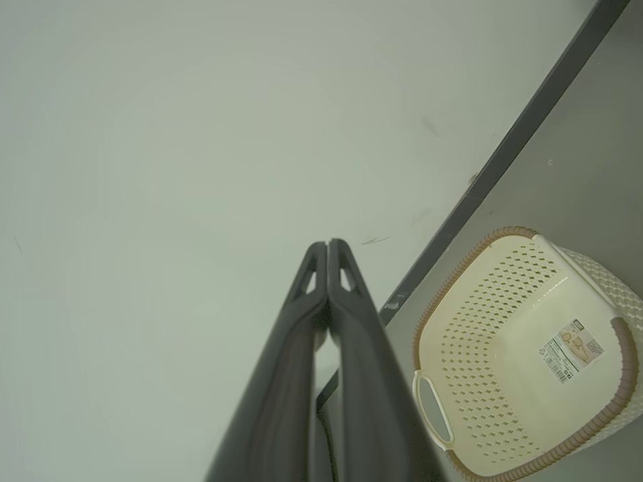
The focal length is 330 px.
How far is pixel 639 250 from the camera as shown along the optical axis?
36.2 cm

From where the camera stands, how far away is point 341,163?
1.763 feet

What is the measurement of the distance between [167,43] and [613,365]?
2.044 feet

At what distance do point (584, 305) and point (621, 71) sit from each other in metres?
0.29

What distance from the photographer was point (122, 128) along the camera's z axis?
1.411 ft

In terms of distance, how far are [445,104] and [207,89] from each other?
340mm

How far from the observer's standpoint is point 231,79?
0.42 meters

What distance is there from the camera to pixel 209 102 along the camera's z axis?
1.415ft

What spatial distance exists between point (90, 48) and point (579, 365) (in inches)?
26.95

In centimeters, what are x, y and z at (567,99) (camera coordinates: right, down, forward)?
(34.2, -19.7, 45.6)

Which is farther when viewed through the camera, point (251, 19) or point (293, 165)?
point (293, 165)

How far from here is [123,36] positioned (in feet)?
1.18

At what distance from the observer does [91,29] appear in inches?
13.64

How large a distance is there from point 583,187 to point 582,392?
251 millimetres

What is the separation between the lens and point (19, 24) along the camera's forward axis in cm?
32.5

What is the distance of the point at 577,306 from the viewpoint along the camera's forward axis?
40.8 centimetres

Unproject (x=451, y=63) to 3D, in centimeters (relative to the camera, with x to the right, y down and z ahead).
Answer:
(17.8, -24.3, 45.1)

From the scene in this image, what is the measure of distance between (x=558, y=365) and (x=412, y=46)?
44.9 cm

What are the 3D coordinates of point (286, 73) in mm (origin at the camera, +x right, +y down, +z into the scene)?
(-46, -218, 423)
